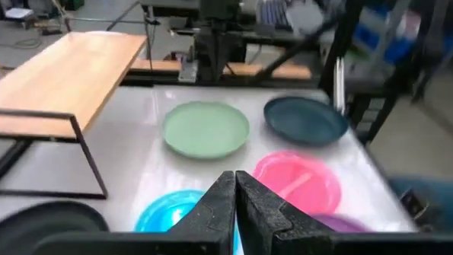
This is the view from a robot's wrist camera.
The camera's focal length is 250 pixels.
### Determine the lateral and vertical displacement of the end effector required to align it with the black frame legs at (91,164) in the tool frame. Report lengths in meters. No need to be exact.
0.19 meters left / 0.10 meters down

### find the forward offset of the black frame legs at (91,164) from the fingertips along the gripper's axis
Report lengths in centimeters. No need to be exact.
23 centimeters

